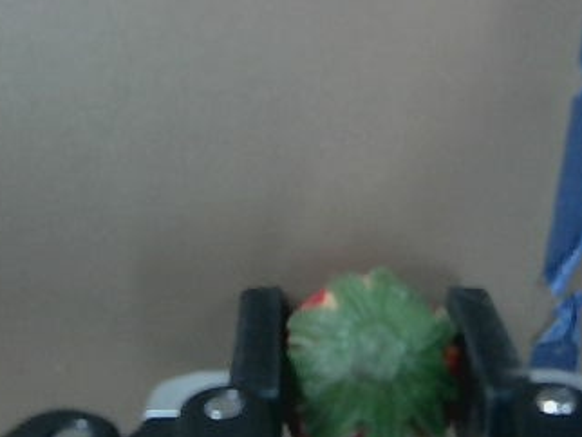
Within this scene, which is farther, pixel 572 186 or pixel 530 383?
pixel 572 186

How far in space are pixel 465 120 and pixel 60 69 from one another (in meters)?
0.069

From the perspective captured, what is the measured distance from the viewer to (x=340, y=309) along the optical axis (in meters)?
0.143

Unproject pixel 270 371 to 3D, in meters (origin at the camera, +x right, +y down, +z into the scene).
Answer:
(-0.003, 0.023, 0.130)

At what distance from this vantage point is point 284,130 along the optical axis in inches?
5.71

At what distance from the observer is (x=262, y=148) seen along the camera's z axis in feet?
0.478

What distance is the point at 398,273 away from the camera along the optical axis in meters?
0.154

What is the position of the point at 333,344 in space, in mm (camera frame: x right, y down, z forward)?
(7, 20, 140)

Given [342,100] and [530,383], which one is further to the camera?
[342,100]

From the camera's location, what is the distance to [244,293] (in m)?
0.153

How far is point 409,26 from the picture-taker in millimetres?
140

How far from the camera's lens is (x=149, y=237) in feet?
0.491

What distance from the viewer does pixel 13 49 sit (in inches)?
5.43

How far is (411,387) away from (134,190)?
0.057m

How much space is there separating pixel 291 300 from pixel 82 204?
4.1 cm

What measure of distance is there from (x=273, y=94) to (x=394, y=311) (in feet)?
0.137

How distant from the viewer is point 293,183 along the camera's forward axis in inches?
5.82

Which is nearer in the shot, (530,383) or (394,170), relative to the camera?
(530,383)

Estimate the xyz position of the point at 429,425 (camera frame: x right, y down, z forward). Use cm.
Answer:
(2.2, 3.3, 14.0)

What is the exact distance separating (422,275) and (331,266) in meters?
0.017

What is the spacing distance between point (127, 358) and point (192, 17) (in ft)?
0.206
